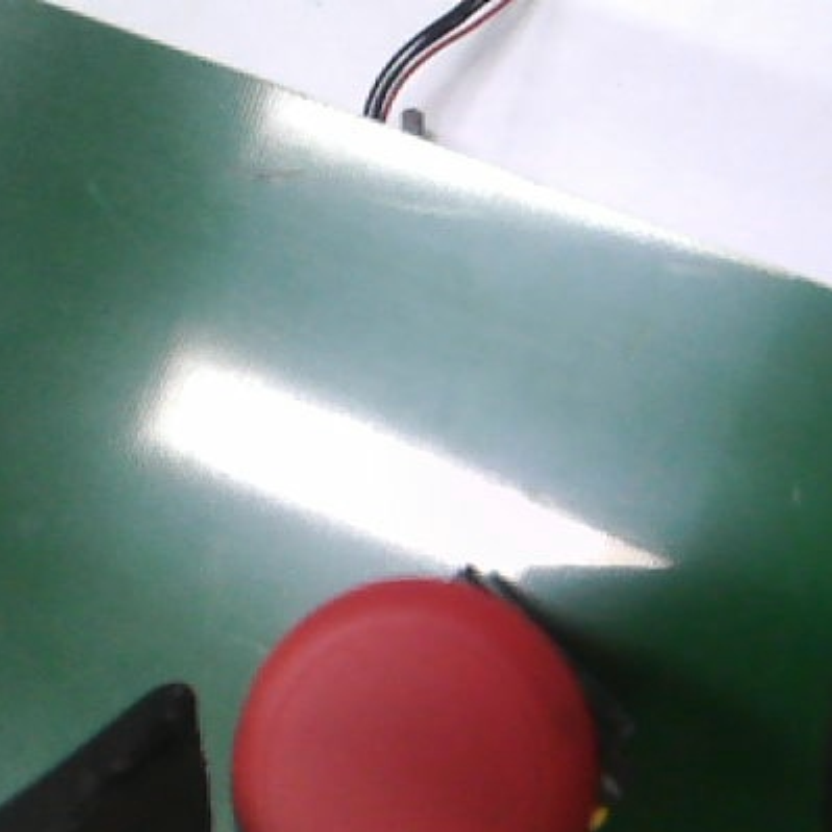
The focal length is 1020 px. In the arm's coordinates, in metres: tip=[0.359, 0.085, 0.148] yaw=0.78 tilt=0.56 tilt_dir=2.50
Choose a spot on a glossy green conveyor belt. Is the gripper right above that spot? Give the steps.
Glossy green conveyor belt: at (92, 213)
Spot straight below the gripper: (536, 758)
Error right in the image ~ -0.088 m
Error up in the image ~ 0.097 m
Image right, in the arm's axes = (cos(yaw), sin(yaw)) = (cos(0.78), sin(0.78)) = (0.711, 0.703)
Image up, in the arm's axes = (-sin(yaw), cos(yaw)) = (-0.703, 0.711)
Move = error right * image right + error up * image up = -0.088 * (0.711, 0.703) + 0.097 * (-0.703, 0.711) = (-0.131, 0.007) m
Target = tip + move = (0.359, 0.085) + (-0.131, 0.007) = (0.228, 0.092) m
Distance to move = sqrt((-0.131)**2 + 0.007**2) = 0.131 m
Lined up (within 0.02 m)? 0.131 >= 0.02, so no
